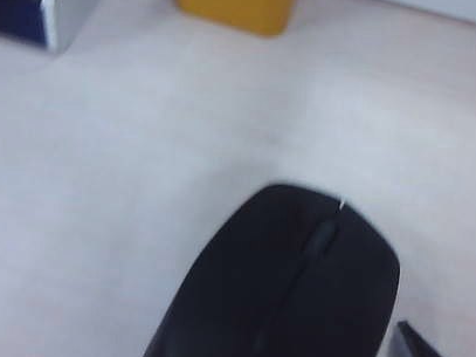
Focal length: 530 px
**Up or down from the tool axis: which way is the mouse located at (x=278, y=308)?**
down

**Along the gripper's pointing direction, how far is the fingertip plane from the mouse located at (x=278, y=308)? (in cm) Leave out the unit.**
4.3

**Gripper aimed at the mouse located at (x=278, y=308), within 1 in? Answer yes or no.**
No.

